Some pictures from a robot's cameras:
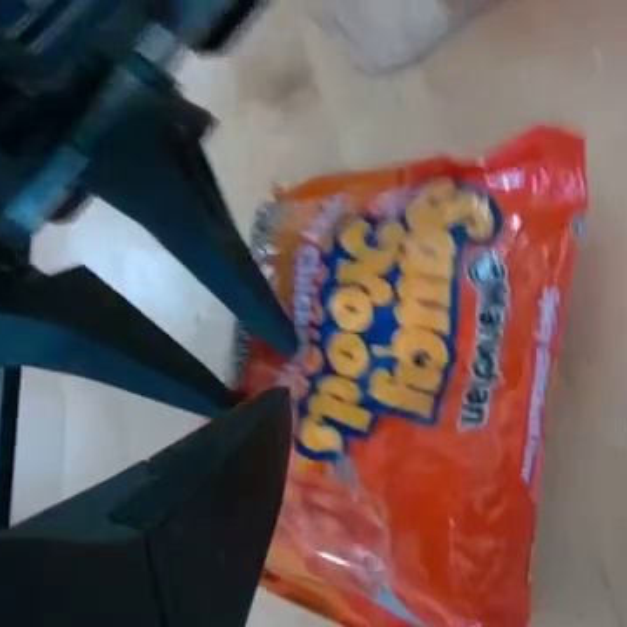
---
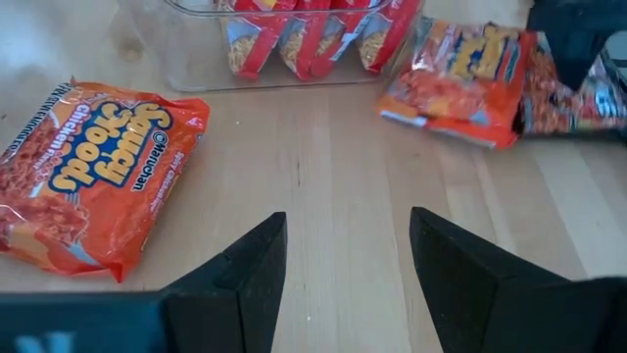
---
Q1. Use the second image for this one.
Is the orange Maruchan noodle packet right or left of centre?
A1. Left.

